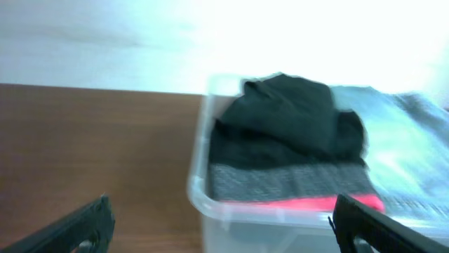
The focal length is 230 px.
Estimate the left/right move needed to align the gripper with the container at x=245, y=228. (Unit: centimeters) right: 1.9
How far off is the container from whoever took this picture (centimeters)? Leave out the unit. 20.7
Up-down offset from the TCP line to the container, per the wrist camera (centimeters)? down: 10.2
